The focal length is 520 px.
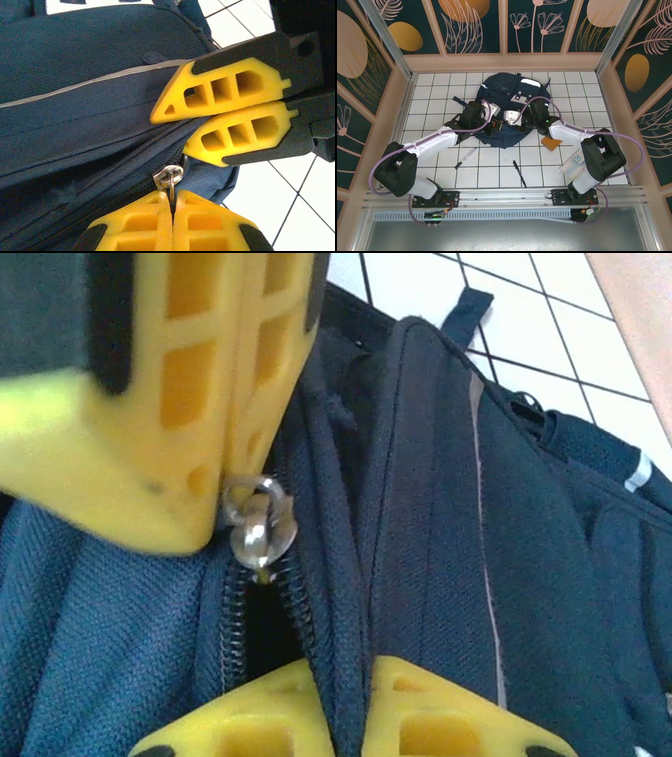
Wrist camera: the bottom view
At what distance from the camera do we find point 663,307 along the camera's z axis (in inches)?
19.92

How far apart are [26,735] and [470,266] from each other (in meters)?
0.451

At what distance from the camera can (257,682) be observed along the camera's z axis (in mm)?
82

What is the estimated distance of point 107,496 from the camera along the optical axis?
6.3 centimetres

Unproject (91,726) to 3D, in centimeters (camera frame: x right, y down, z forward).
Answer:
(-3.7, 3.3, 7.7)

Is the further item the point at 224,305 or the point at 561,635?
the point at 561,635

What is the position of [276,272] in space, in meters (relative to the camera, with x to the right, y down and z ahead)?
(-0.009, -0.034, 0.074)

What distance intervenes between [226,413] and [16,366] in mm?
28

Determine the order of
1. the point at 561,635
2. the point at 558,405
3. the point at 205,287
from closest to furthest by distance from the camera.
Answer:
the point at 205,287, the point at 561,635, the point at 558,405

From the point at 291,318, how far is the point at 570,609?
0.179 metres

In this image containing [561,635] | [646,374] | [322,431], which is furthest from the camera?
[646,374]

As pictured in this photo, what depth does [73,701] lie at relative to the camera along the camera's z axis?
0.080 meters

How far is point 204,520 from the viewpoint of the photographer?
7.5 centimetres

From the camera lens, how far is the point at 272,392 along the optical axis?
3.21 inches

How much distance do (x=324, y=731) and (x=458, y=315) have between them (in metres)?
0.369

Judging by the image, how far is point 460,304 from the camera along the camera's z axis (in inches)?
15.33

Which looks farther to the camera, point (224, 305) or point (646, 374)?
point (646, 374)

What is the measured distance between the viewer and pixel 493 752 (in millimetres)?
60

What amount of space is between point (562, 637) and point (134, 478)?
18.6 centimetres

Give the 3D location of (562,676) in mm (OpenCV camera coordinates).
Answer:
(83, 63, 189)

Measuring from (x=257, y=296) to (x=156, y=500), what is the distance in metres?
0.030

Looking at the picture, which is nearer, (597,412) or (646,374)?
(597,412)

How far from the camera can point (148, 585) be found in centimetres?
8.3
